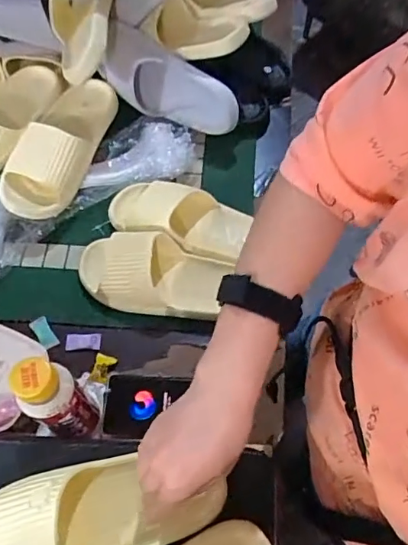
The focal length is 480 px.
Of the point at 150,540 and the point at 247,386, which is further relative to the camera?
the point at 150,540

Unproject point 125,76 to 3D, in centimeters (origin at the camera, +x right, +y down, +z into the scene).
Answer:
(-11.8, -29.8, 76.0)

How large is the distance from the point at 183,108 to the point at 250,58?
0.169 meters

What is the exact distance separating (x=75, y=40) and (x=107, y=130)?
0.454 ft

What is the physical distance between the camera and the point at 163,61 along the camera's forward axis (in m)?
0.739

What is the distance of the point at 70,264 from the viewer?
713mm

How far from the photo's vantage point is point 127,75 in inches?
29.78

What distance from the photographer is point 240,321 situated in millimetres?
372

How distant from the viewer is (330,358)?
41.8 cm

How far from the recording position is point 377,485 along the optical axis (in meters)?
0.312

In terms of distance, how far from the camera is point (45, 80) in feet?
2.694

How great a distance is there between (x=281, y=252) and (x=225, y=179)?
437 millimetres

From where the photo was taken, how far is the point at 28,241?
0.719 m

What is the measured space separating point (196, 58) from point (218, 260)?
31.9cm

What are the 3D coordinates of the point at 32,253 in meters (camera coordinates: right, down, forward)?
(-0.245, -0.027, 0.717)

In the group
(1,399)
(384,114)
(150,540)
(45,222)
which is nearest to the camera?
(384,114)

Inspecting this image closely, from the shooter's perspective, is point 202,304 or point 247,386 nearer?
point 247,386

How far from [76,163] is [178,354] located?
31.9cm

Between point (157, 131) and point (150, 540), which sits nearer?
point (150, 540)

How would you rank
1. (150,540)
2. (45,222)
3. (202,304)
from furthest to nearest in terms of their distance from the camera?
(45,222) → (202,304) → (150,540)

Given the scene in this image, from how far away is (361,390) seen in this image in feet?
1.177

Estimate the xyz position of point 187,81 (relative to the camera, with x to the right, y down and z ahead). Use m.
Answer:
(-0.024, -0.294, 0.759)

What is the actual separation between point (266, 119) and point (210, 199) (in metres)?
0.197
